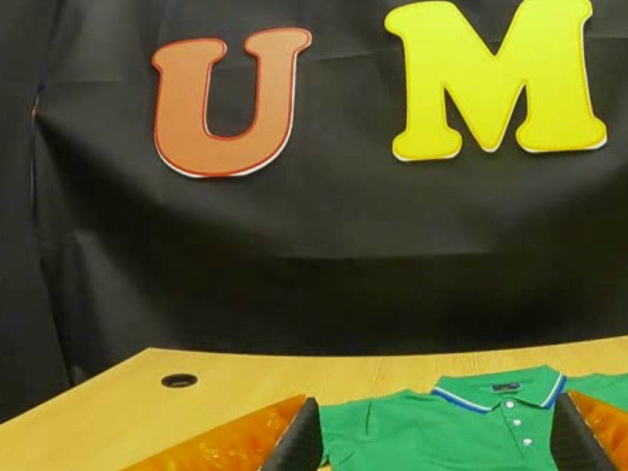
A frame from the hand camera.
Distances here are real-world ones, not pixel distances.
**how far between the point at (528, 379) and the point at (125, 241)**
0.760 meters.

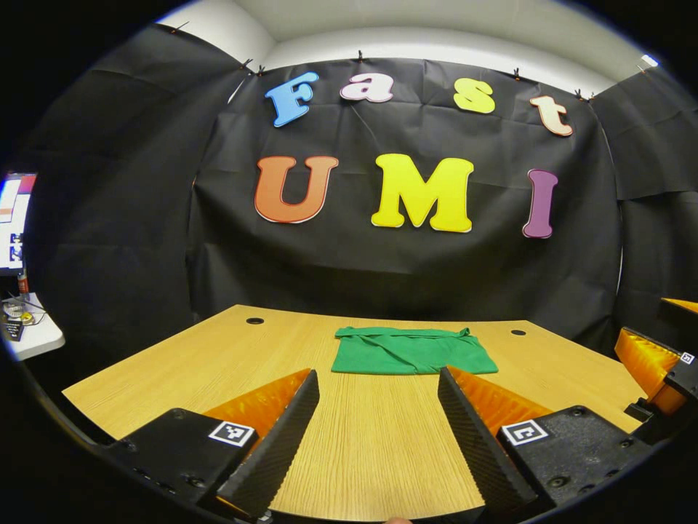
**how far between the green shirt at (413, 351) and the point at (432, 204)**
0.548 meters.

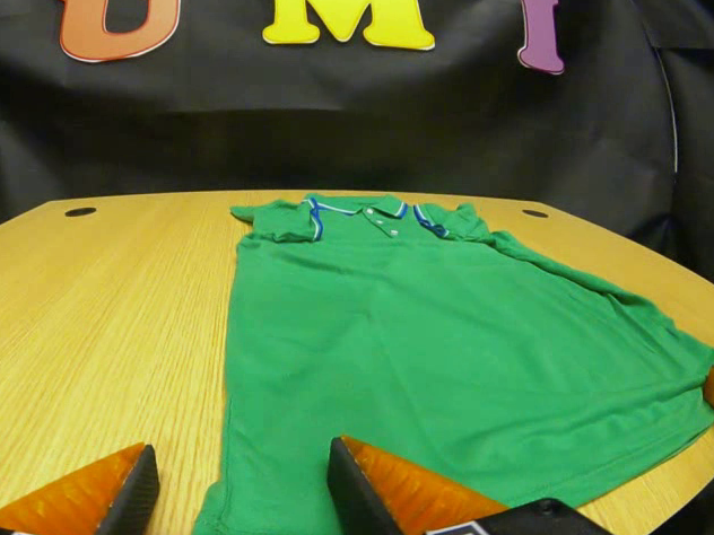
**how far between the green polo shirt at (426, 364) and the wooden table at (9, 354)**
0.284 meters.

